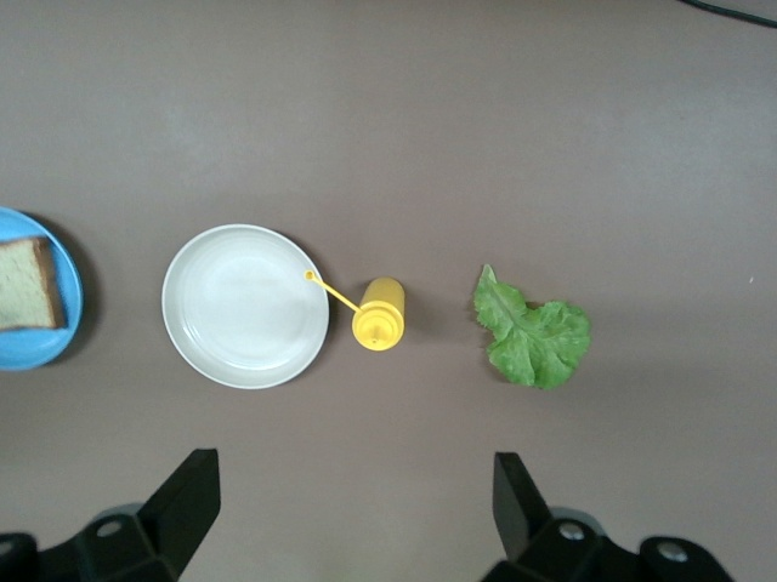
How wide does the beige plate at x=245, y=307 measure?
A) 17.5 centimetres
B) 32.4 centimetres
A)
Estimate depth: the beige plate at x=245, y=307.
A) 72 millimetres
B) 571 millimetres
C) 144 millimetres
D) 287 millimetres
B)
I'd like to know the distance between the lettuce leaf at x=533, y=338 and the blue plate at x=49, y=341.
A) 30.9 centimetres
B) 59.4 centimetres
B)
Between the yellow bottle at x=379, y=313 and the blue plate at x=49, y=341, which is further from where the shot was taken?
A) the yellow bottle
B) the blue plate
B)
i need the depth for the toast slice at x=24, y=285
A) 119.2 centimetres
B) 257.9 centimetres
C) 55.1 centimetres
C)
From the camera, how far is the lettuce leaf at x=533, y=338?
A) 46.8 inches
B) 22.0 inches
B)
